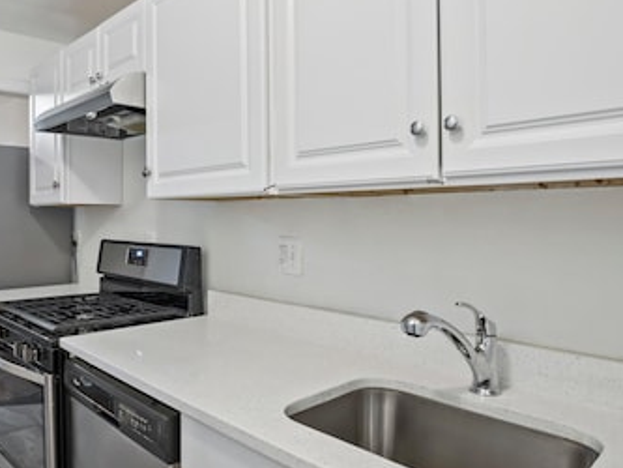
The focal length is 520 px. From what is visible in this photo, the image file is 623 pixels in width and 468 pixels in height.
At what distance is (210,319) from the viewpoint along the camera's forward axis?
1.98 metres

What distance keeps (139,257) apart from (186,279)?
329 millimetres

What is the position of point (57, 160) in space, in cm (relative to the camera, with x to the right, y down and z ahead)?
(-128, -37, 242)

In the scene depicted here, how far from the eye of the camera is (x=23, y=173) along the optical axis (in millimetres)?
2748

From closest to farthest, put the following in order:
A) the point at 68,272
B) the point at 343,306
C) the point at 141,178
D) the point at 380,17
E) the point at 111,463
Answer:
the point at 380,17 < the point at 111,463 < the point at 343,306 < the point at 141,178 < the point at 68,272

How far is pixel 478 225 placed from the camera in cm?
138

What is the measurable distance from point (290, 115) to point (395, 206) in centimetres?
42

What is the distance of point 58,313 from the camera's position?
189 cm

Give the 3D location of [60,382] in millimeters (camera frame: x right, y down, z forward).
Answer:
(-819, 483, 1581)

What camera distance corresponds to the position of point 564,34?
933mm

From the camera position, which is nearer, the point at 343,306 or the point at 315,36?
the point at 315,36

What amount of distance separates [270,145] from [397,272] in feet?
1.68

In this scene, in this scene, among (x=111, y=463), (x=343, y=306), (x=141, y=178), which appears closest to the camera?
(x=111, y=463)

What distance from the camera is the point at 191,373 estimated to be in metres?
1.30

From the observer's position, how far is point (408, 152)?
1127mm

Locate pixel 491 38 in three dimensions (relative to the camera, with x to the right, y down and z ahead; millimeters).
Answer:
(319, -360, 1005)

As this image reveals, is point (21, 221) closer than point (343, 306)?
No

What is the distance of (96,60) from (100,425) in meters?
1.46

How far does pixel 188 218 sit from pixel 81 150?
0.73 metres

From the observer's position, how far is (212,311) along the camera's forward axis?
2018mm

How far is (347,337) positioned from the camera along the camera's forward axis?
1596 millimetres

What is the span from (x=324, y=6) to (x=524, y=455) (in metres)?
1.09

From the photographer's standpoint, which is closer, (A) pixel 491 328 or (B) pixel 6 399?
(A) pixel 491 328
